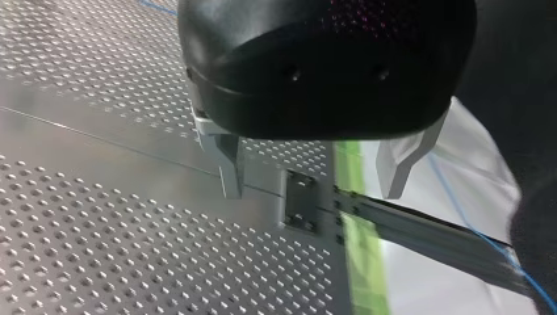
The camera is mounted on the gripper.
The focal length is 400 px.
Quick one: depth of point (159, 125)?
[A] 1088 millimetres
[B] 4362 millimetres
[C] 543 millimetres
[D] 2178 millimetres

[C] 543 millimetres

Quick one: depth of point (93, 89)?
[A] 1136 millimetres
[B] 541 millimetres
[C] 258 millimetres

[B] 541 millimetres

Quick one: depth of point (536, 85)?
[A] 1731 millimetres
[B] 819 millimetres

[B] 819 millimetres

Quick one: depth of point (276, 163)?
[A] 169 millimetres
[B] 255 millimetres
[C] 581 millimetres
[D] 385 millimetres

[C] 581 millimetres

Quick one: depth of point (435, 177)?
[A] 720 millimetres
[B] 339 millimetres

[A] 720 millimetres

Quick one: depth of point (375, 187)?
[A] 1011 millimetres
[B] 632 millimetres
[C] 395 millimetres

[B] 632 millimetres

